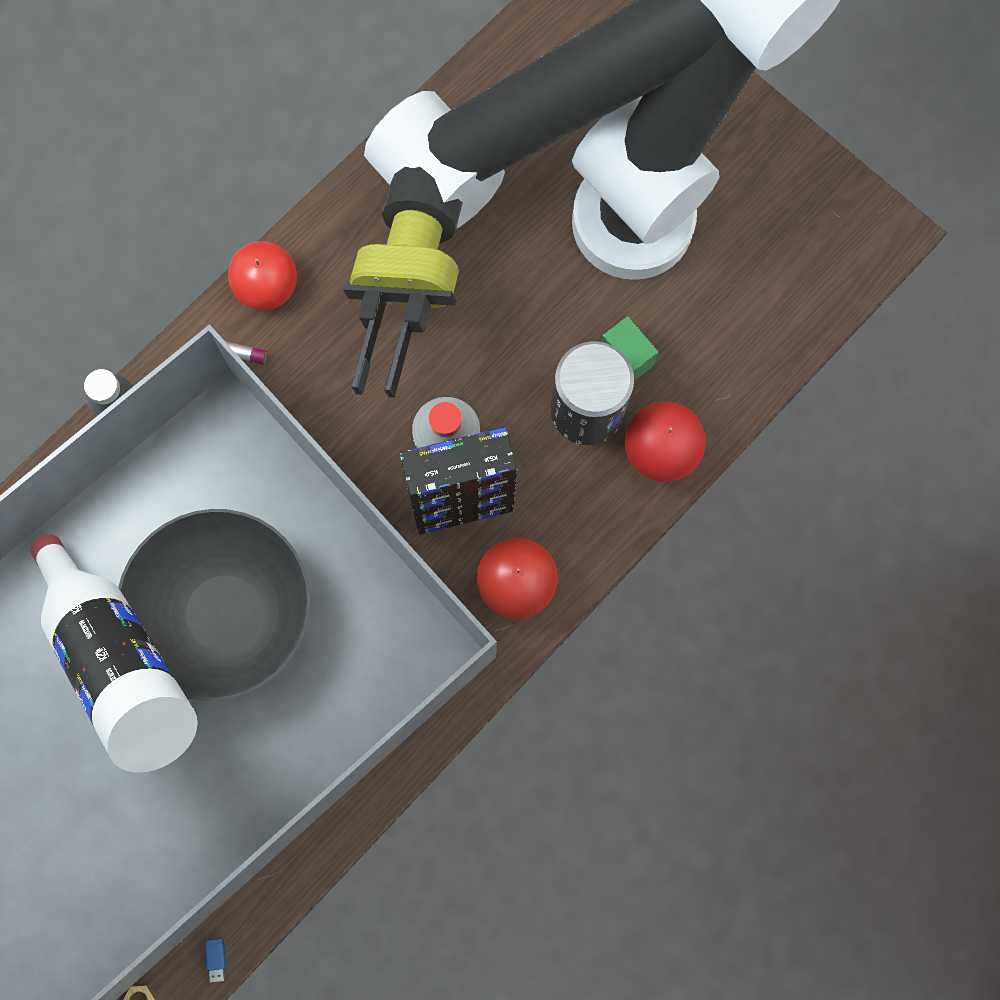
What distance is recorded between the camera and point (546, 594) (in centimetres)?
137.4

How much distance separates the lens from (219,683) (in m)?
1.377

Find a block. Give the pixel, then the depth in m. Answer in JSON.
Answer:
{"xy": [632, 346], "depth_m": 1.442}

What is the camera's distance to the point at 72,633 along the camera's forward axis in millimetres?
1255

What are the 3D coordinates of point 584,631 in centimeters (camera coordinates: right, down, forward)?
(12.7, 19.8, 220.2)

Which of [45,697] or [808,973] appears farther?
[808,973]

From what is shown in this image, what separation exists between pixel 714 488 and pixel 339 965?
2.951 ft

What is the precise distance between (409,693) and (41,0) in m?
1.594

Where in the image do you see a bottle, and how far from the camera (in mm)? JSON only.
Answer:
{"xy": [112, 664], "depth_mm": 1210}

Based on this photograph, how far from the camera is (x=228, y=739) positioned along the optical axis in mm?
1392

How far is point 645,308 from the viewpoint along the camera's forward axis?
4.911 ft

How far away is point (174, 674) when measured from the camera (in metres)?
1.373

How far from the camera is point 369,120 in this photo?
7.829ft

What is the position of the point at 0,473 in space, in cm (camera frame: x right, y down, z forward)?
(-76.9, -4.1, 224.8)

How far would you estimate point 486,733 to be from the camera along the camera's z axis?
216.7 cm

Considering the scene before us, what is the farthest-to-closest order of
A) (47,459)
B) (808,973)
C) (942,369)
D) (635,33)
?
(942,369) → (808,973) → (47,459) → (635,33)

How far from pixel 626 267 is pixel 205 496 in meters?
0.479

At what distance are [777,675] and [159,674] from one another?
1.210 metres

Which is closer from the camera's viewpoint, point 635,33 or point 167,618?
point 635,33
